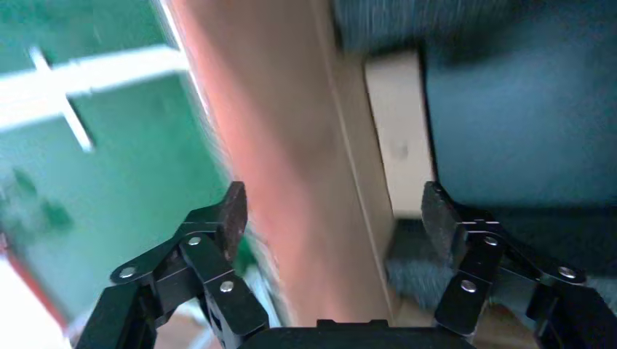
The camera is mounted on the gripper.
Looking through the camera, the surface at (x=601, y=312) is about 8 centimetres away.
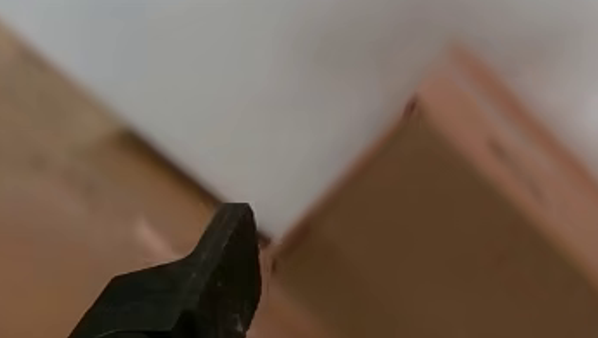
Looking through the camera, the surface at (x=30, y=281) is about 28 centimetres away.
